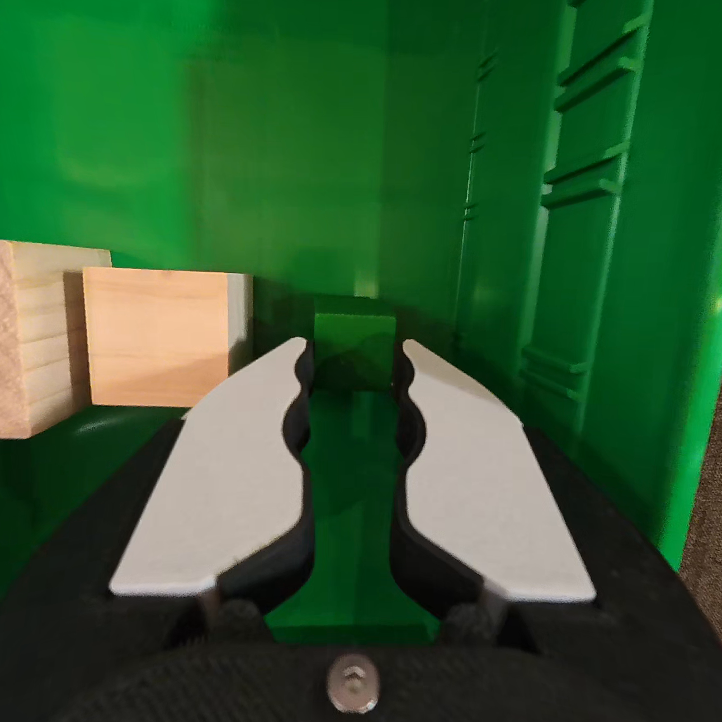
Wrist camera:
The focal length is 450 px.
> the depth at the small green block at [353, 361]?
Depth: 139 mm.
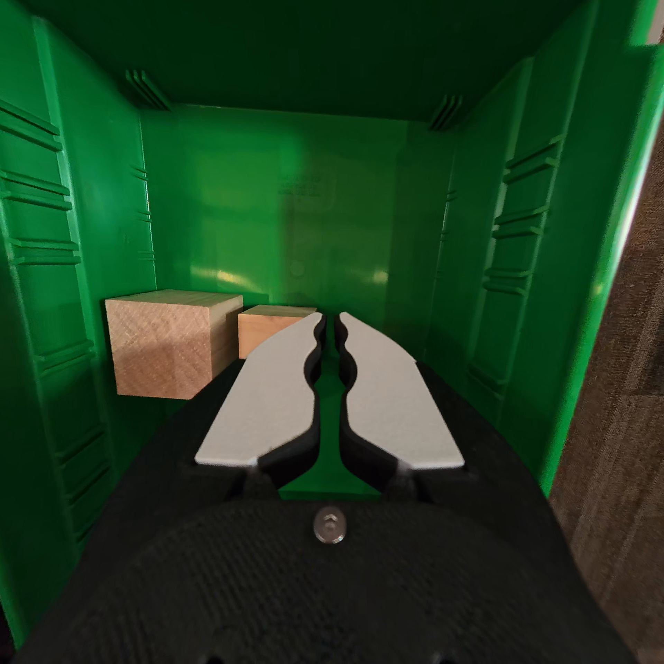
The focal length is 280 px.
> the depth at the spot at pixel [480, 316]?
Depth: 138 mm.
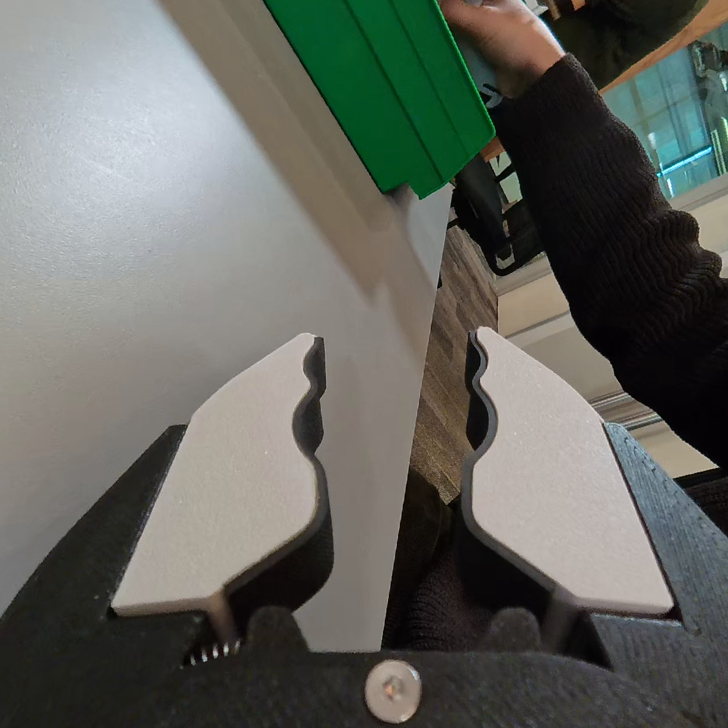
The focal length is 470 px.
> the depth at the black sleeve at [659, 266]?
Depth: 367 mm.
